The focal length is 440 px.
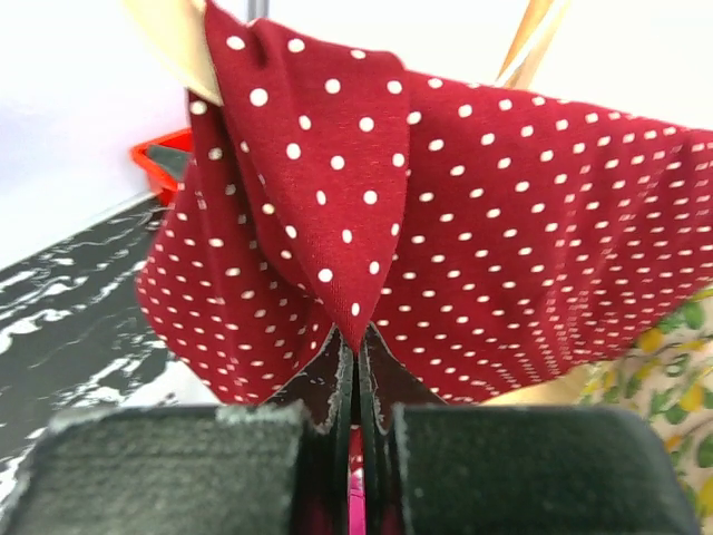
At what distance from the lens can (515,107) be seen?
0.135m

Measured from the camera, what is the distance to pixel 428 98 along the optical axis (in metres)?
0.124

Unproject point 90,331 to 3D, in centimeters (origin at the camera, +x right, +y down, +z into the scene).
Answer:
(-33.2, 7.3, 53.2)

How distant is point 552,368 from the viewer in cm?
26.1

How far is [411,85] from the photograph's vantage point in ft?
0.397

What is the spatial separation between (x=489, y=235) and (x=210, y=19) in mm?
112

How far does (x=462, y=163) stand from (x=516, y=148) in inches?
0.73

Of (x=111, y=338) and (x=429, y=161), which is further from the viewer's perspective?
(x=111, y=338)

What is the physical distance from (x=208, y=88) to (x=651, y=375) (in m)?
0.336

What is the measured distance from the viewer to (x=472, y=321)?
0.196 m

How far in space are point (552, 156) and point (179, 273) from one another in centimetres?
13.8

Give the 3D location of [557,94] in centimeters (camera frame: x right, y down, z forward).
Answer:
(25.7, -23.3, 56.6)

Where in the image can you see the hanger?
(174, 45)

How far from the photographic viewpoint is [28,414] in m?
0.455

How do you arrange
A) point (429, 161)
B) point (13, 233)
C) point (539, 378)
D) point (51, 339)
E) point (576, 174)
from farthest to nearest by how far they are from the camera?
point (13, 233), point (51, 339), point (539, 378), point (576, 174), point (429, 161)

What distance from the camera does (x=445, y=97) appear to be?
4.95 inches

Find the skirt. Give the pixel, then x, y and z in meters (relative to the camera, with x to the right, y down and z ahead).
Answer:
[500,202], at (0.049, -0.024, 0.151)

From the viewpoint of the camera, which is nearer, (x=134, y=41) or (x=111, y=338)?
(x=111, y=338)

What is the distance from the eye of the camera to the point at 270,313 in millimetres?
157
